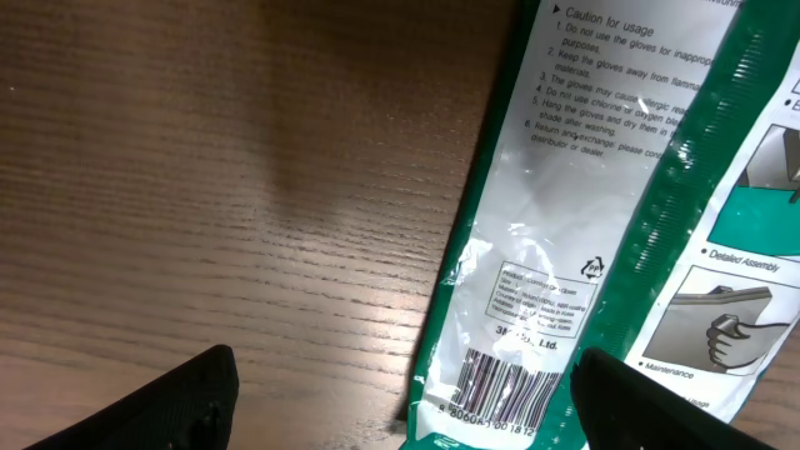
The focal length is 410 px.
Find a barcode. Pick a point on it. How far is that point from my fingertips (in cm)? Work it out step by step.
Where the fingertips would meet: pixel (398, 369), depth ≈ 9.5 cm
Barcode: pixel (504, 394), depth ≈ 15.8 cm
Forward = object depth − fingertip depth = 15.8 − 9.5 = 6.3 cm
Right of the fingertips ≈ 4.1 cm
Down from the fingertips ≈ 3.2 cm
Straight-line distance = √(forward² + right² + down²) = √(6.3² + 4.1² + 3.2²) = 8.2 cm
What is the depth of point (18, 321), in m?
0.155
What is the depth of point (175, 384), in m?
0.075
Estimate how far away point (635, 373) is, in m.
0.077
